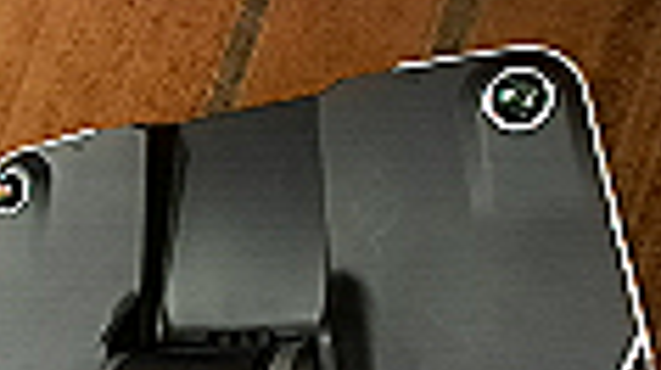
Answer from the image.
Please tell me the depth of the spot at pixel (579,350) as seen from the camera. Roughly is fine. 38 centimeters.
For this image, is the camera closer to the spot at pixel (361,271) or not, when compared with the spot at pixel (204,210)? Yes.
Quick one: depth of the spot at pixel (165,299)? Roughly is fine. 51 centimeters.
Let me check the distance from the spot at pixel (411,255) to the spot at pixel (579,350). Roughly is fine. 14 centimeters.
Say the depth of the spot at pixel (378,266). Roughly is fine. 43 centimeters.
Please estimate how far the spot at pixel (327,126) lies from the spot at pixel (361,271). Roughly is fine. 13 centimeters.
